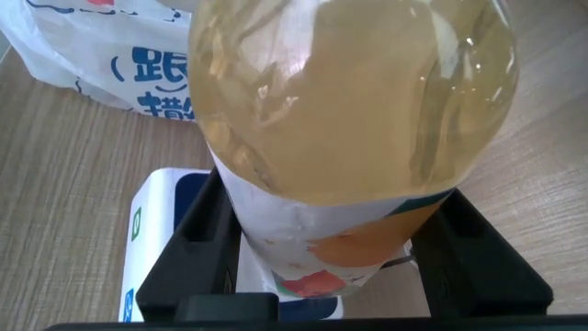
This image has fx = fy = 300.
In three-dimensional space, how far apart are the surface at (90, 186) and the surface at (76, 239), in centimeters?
3.4 cm
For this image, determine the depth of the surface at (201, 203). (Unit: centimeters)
9.2 cm
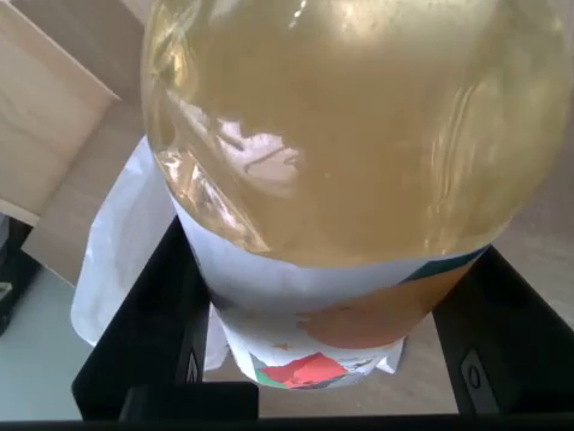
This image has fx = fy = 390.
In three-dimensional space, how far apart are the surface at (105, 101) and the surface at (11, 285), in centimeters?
130.4 cm
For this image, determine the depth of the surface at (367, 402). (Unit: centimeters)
36.2 cm
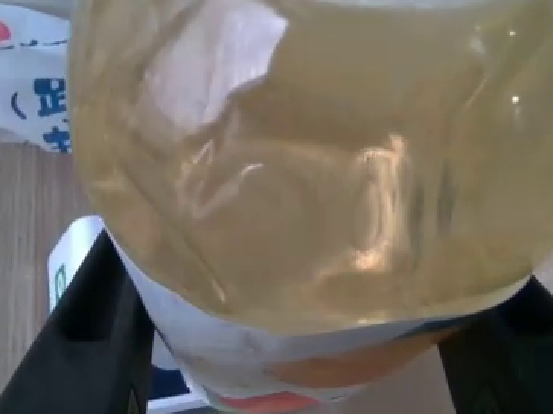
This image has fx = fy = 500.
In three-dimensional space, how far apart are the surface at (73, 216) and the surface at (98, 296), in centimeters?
21.3 cm
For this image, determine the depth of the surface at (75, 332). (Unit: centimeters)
8.3 cm
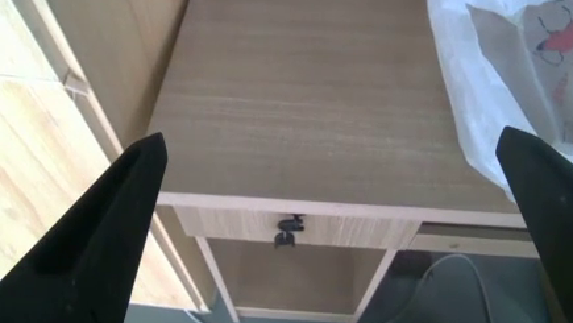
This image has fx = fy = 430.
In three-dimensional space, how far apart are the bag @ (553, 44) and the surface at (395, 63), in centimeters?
19.2 cm
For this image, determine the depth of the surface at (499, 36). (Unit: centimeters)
53.8 cm
